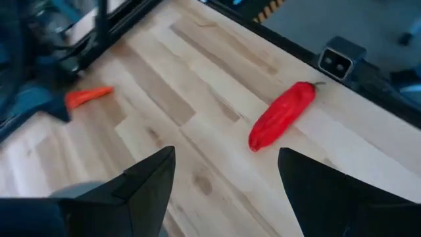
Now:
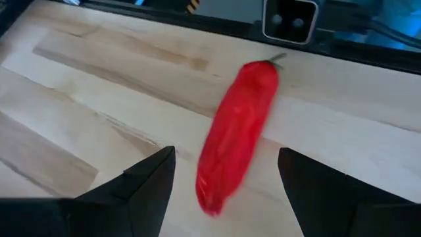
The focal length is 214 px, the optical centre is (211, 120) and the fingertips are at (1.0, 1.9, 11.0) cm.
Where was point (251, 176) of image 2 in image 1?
[278, 143]
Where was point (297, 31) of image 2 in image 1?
[339, 71]
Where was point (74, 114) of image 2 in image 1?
[187, 76]
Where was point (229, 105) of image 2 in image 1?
[281, 101]
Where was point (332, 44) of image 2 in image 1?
[360, 85]
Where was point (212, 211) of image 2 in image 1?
[253, 148]
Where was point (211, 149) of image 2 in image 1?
[262, 121]
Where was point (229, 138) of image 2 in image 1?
[273, 119]
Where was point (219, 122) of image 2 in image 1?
[271, 109]
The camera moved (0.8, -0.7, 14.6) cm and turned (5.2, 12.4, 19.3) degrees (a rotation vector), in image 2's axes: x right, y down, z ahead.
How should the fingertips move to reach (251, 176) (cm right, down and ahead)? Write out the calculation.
Match in image 1: (278, 143)
Lens distortion: small
With the camera's turn undone = (278, 143) rotated by (-5.2, -12.4, -19.3) degrees = (238, 146)
Disparity in y = 146 - 176 = -30 px
Pixels from centre = 146 - 120 = 26 px
Depth = (focal length × move down - pixels from centre × move ahead) / disparity = (214 × (-0.7) - 26 × 14.6) / (-30) = (-149.8 - 379.6) / (-30) = -529.4 / (-30) = 17.6 cm
Right of the camera = (x - centre x) × depth / focal length = (251 - 211) × 17.6 / 214 = 3.3 cm
Down from the camera = (y - centre y) × depth / focal length = (176 - 120) × 17.6 / 214 = 4.6 cm
From the fingertips = (right, down, depth) - fingertips = (3.3, 4.6, 17.6) - (1.0, 1.9, 11.0) = (2.3, 2.7, 6.6) cm
Is that point where the fingertips would close? no
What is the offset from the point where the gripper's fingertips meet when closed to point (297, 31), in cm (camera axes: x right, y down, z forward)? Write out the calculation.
Match in image 1: (339, 71)
Lens distortion: small
With the camera's turn undone = (339, 71) rotated by (-5.2, -12.4, -19.3) degrees = (264, 66)
Disparity in y = 66 - 31 = 35 px
Pixels from centre = 66 - 120 = -54 px
Depth = (focal length × move down - pixels from centre × move ahead) / disparity = (214 × (-0.7) - (-54) × 14.6) / 35 = (-149.8 - (-788.4)) / 35 = 638.6 / 35 = 18.2 cm
Right of the camera ≈ 7.4 cm
Down from the camera ≈ -7.7 cm
From the fingertips = (right, down, depth) - fingertips = (7.4, -7.7, 18.2) - (1.0, 1.9, 11.0) = (6.4, -9.6, 7.2) cm
Is that point where the fingertips would close? no
